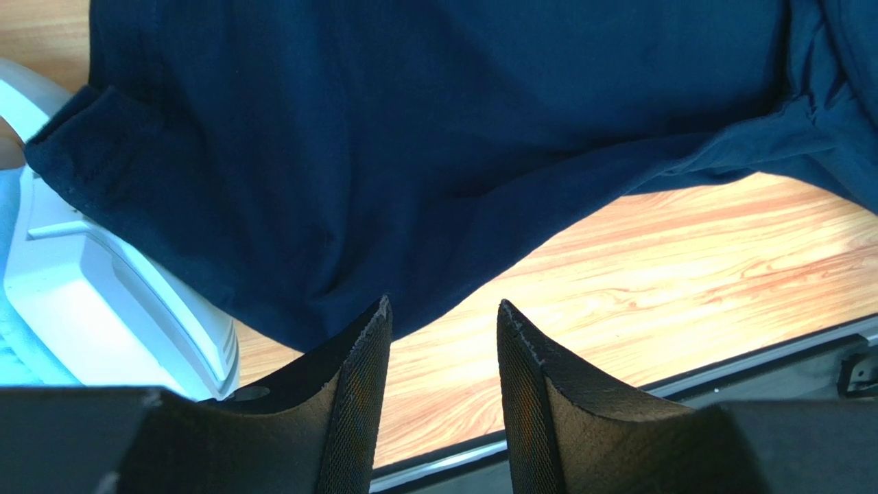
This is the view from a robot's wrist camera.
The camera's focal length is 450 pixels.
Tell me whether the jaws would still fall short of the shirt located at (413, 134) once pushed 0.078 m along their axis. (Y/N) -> Y
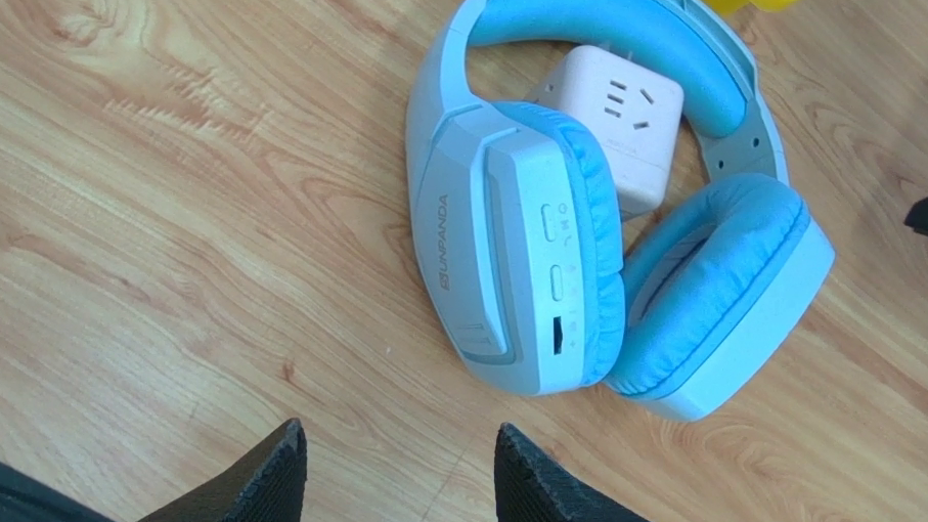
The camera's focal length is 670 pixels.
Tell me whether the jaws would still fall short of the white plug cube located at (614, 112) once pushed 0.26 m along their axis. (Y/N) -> N
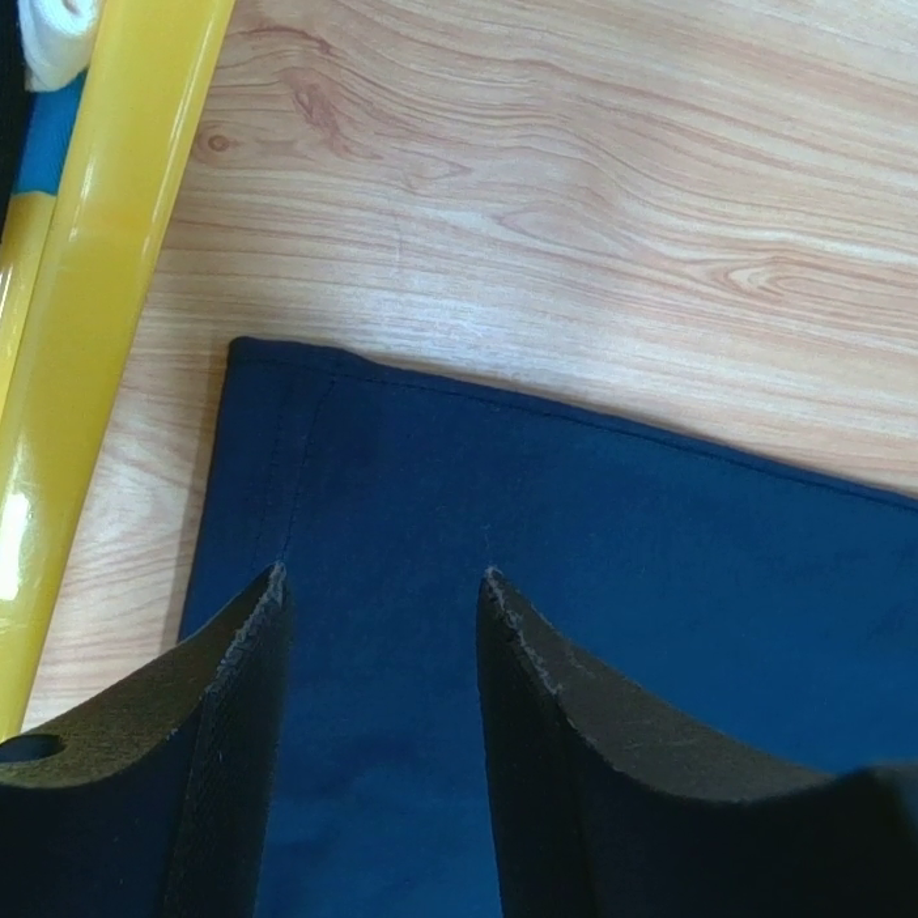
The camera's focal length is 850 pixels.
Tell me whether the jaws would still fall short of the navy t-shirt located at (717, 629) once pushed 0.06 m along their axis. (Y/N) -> N
